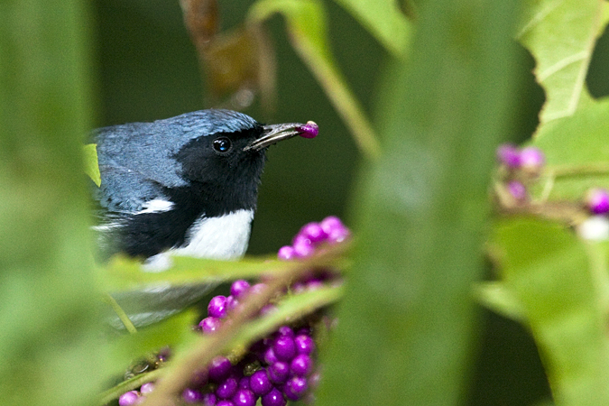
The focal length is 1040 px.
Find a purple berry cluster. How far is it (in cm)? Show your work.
Position in the image: (268, 355)
Edges: (214, 404), (346, 228)
Size in the image = √((346 - 214)² + (404 - 228)²) = 220 px
Actual size ≈ 4.5 cm
Distance = focal length × actual size / size in the image = 1040 × 4.5 / 220 = 21.3 cm
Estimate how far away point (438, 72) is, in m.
0.15
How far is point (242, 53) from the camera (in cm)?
26.0
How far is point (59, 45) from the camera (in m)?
0.15
